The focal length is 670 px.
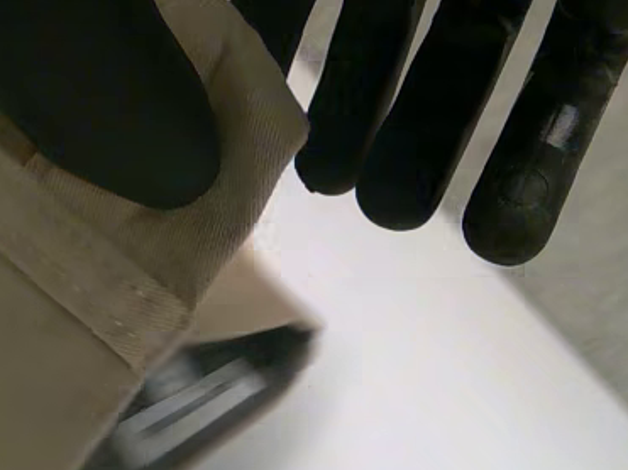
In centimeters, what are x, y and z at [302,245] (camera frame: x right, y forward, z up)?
(-0.7, 40.5, -0.7)

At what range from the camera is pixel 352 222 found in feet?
1.572

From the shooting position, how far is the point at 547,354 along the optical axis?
0.563 m

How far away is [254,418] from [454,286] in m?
0.284

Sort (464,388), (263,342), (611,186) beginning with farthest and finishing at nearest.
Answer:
(611,186), (464,388), (263,342)

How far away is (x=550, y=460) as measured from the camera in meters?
0.428

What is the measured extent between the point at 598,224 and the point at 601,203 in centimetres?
1.8

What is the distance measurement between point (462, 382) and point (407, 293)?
72 mm

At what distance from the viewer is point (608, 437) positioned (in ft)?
1.725

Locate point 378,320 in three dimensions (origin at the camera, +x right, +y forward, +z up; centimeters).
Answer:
(3.9, 40.4, -5.2)

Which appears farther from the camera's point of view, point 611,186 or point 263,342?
point 611,186

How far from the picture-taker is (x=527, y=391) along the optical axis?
482mm

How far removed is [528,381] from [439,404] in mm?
143

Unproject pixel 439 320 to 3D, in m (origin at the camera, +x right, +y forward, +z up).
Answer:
(0.087, 0.463, -0.059)

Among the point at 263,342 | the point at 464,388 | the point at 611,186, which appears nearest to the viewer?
the point at 263,342

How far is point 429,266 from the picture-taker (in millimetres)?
519

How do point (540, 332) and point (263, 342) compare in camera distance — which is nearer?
point (263, 342)

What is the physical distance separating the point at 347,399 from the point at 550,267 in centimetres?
35.1

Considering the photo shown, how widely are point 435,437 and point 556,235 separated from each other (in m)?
0.310

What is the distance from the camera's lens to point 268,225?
1.279 feet

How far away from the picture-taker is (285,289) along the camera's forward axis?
0.355 metres

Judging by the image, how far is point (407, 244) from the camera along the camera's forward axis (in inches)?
20.51
